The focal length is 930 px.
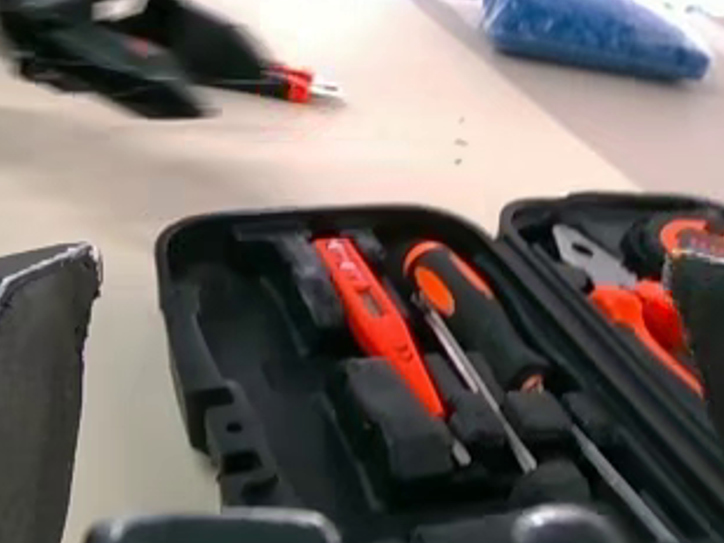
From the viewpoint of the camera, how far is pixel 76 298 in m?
0.095

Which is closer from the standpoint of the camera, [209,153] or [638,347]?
[638,347]

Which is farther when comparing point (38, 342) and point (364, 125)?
point (364, 125)

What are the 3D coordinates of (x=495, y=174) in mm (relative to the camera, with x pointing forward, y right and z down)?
(513, 73, -54)

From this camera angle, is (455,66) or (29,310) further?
(455,66)

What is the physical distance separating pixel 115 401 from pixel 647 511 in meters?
0.168

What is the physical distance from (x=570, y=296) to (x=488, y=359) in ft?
0.177

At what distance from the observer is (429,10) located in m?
0.793

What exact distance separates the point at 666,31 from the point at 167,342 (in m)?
0.508

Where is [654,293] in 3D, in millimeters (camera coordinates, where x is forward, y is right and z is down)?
(368, 115, 8)

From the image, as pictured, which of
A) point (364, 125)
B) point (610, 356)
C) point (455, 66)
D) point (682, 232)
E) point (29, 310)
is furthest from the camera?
point (455, 66)

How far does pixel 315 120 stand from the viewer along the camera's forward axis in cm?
53.5

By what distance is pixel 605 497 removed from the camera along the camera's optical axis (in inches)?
11.21

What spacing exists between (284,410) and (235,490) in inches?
2.23

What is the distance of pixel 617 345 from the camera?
33.4 centimetres

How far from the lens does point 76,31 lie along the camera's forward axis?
37.2 centimetres

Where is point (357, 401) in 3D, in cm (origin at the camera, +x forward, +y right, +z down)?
(29.2, -0.2, 4.0)

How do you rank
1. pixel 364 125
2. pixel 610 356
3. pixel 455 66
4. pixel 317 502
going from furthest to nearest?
pixel 455 66, pixel 364 125, pixel 610 356, pixel 317 502

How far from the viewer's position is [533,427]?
11.57 inches

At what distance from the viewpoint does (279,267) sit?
1.174 ft

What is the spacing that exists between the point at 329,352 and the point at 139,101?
0.485 ft

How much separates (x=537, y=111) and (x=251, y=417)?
0.403 m

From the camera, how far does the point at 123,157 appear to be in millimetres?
438
